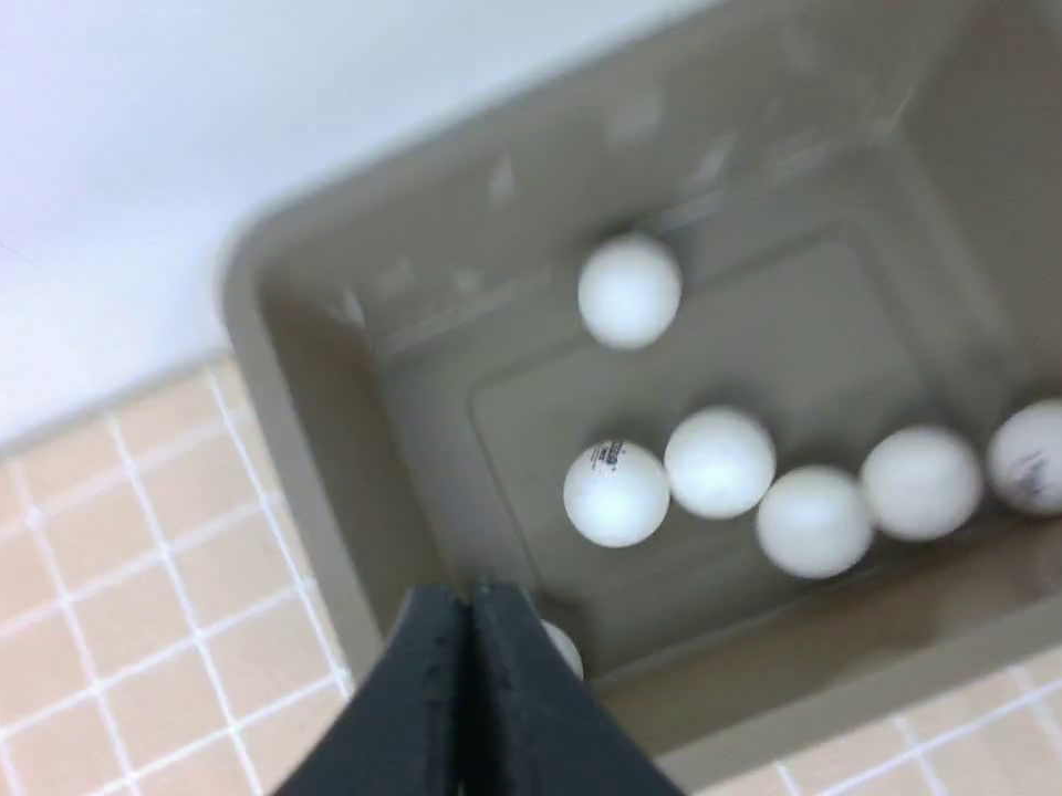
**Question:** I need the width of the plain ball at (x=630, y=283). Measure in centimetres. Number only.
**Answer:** 4.1

